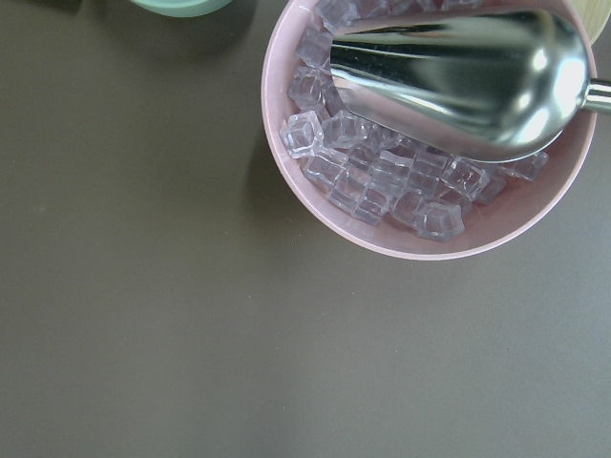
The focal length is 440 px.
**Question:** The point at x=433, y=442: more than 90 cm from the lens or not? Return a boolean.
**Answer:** False

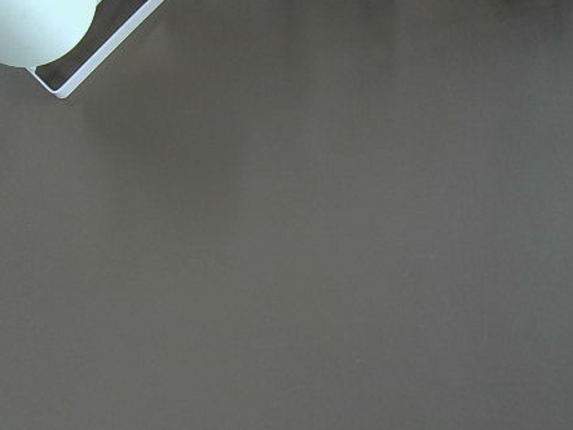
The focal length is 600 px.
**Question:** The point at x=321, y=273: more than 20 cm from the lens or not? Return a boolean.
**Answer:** True

